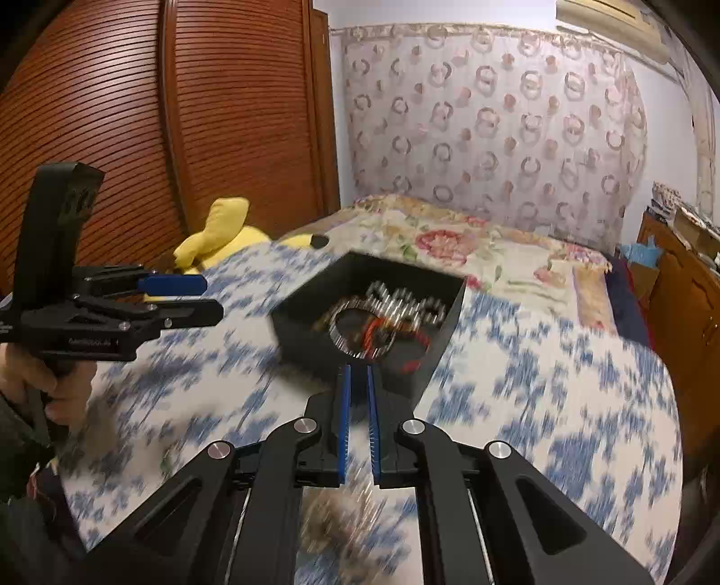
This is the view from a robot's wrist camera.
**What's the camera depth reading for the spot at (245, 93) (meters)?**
Around 0.8 m.

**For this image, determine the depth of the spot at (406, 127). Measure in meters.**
Close to 1.7 m.

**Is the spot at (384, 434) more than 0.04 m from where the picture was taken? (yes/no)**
yes

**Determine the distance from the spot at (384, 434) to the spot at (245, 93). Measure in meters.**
1.1 m

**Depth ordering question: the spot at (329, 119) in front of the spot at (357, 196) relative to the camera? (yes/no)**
yes

